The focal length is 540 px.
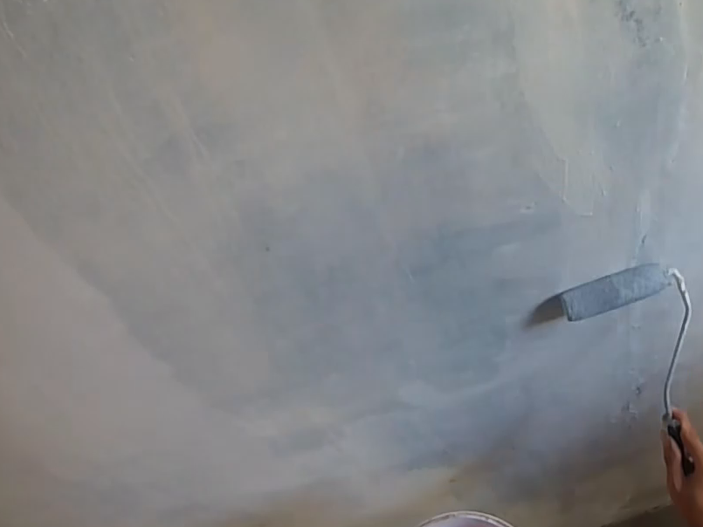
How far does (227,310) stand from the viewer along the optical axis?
1.678 ft

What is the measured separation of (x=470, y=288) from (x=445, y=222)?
0.09 m

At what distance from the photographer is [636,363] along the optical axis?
2.111 feet

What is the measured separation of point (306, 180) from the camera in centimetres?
41.6

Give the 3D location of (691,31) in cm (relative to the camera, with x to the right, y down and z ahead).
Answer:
(24.3, -18.3, 32.1)

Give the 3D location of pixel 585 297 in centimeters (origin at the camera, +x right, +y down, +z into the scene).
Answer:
(23.0, 3.4, 49.7)

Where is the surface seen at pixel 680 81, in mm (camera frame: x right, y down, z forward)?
(250, -150, 352)

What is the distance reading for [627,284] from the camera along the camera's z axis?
0.48 meters

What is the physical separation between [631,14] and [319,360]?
1.469 feet

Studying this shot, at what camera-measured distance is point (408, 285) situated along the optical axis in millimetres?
506

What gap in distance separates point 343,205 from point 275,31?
0.15m

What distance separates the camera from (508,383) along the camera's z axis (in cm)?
63.5

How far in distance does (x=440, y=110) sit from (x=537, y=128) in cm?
8.0

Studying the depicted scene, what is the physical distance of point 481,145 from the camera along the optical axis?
403 millimetres

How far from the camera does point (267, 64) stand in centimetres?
34.9

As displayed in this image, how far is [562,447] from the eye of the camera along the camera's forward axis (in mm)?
785
